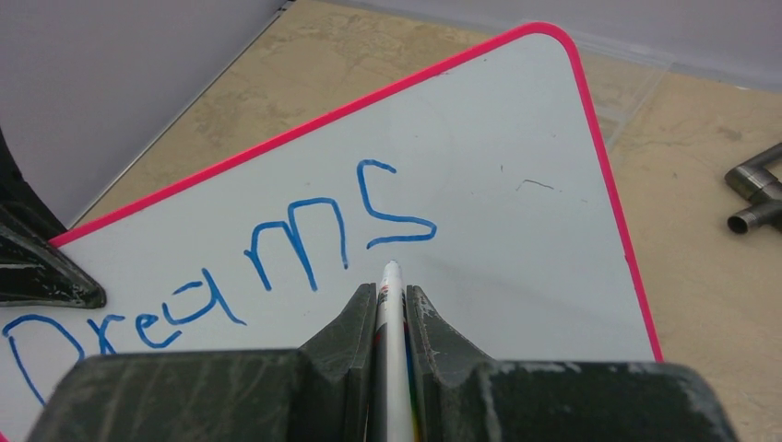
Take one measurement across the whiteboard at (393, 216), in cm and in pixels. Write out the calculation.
True span ≈ 32.3 cm
Edges: (70, 257), (615, 189)
Span in pixels = √((615 − 70)² + (257 − 189)²) = 549 px
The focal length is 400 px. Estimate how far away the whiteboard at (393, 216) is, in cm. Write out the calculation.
Depth = focal length × true span / span in pixels = 400 × 32.3 / 549 = 23.5 cm
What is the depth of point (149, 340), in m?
0.24
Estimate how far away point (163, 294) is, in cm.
23.7
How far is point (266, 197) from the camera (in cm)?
22.8
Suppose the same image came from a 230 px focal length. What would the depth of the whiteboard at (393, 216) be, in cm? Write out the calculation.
Depth = focal length × true span / span in pixels = 230 × 32.3 / 549 = 13.5 cm
